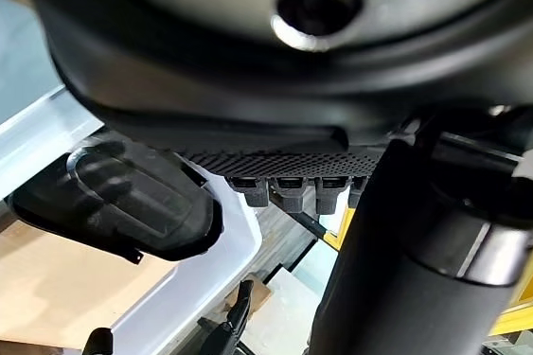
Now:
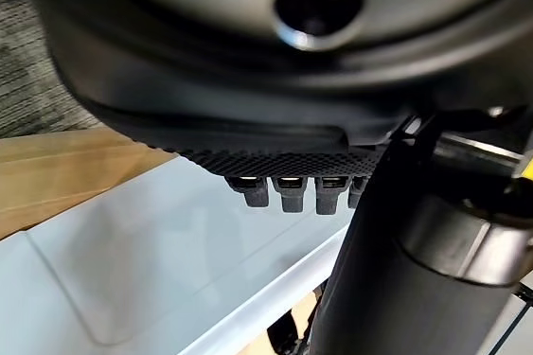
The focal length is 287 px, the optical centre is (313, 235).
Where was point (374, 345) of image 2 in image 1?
on the gripper
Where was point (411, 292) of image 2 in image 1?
on the gripper
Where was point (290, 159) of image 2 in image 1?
on the gripper
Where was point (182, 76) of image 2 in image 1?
on the gripper
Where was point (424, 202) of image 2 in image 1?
on the gripper
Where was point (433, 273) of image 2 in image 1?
on the gripper
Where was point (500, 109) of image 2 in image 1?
on the gripper
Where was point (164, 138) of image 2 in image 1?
on the gripper
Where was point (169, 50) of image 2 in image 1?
on the gripper
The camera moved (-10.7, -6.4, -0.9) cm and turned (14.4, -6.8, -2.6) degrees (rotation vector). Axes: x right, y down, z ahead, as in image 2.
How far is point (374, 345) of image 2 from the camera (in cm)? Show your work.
Match in image 1: it moves with the camera, so can't triangulate
Depth ≈ 6.4 cm
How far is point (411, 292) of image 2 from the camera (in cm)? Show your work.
Match in image 1: it moves with the camera, so can't triangulate
Depth ≈ 5.6 cm
